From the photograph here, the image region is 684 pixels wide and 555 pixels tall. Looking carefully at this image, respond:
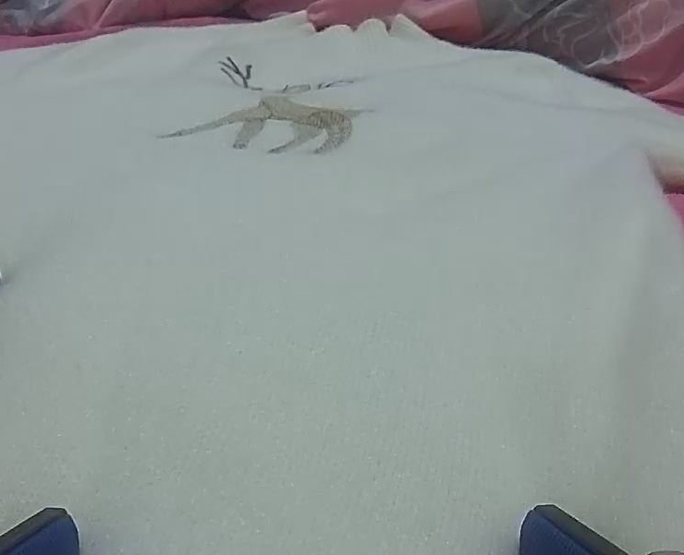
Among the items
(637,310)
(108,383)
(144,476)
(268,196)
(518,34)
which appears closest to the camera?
(144,476)

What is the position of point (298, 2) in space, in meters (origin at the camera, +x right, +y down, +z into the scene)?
(-0.041, -0.278, 0.658)

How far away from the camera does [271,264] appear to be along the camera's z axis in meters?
0.24

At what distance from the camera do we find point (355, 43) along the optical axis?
20.84 inches

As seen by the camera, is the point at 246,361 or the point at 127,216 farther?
the point at 127,216

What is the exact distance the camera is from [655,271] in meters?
0.22

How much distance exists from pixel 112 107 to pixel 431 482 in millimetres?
327

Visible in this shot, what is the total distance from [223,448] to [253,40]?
449 millimetres

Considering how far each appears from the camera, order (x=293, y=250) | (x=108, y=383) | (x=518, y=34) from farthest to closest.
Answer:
(x=518, y=34), (x=293, y=250), (x=108, y=383)

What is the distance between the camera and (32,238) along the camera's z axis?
0.827ft

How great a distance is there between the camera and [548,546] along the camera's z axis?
0.394 feet

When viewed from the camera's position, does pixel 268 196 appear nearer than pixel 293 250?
No

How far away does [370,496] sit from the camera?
0.15 m

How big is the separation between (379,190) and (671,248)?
4.84 inches

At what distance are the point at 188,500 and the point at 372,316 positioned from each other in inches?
3.41

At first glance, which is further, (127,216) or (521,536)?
(127,216)

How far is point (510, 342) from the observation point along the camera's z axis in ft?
0.67

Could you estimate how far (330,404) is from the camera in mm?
178

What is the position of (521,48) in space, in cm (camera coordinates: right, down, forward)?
(15.5, -20.0, 56.4)

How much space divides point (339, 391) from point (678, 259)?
0.13 meters

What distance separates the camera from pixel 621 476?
15.4 centimetres

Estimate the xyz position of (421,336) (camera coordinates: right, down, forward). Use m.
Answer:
(0.024, 0.017, 0.204)

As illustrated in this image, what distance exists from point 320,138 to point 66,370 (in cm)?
20.6
